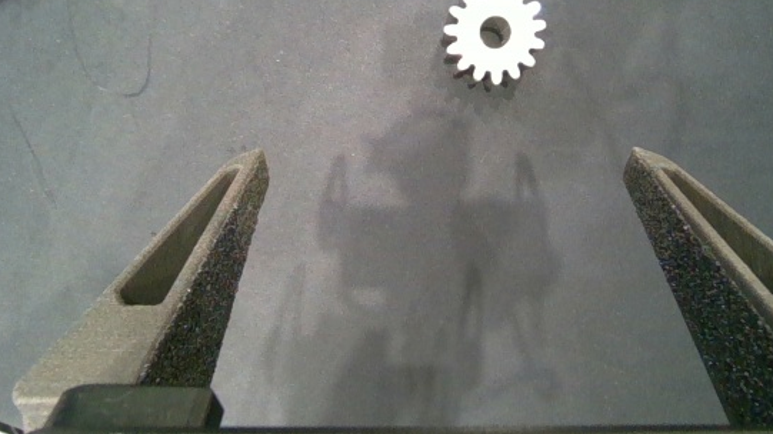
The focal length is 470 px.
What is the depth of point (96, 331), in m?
0.071
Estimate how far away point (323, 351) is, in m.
0.284
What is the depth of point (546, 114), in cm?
26.2
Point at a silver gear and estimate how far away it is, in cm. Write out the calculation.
Location: (500, 4)
Endpoints: (457, 65), (526, 3)
Apparent size = √((526 - 457)² + (65 - 3)²) = 93 px
Real size ≈ 4.5 cm
Depth = focal length · real size / apparent size = 470 · 4.5 / 93 = 22.7 cm
